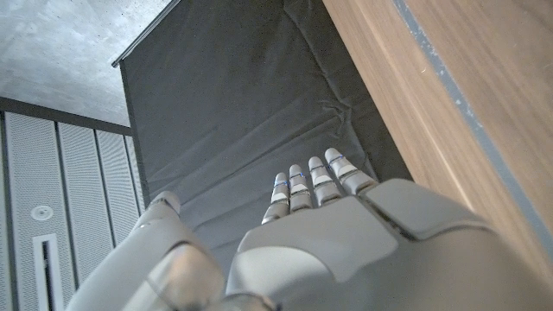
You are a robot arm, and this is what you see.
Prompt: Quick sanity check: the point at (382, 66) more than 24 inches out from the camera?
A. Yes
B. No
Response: B

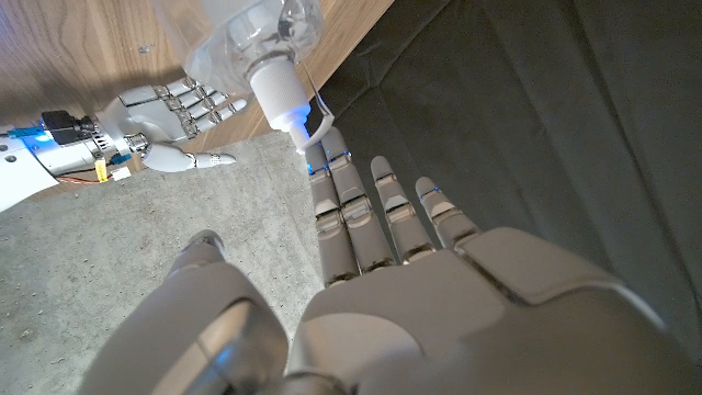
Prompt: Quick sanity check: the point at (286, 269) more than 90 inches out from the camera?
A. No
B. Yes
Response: A

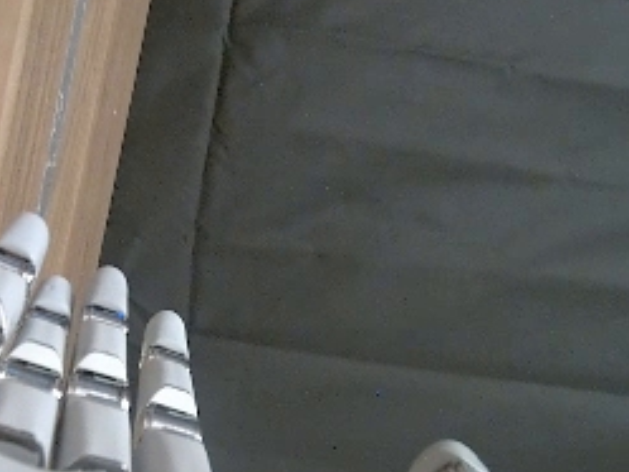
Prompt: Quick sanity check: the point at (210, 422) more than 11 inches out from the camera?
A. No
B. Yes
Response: B

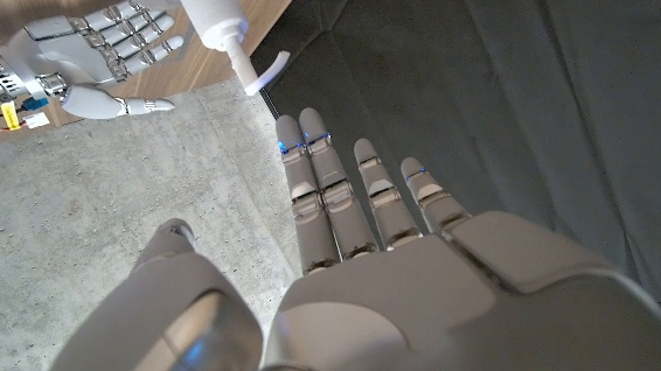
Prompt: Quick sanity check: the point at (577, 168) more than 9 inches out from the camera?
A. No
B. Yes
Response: B

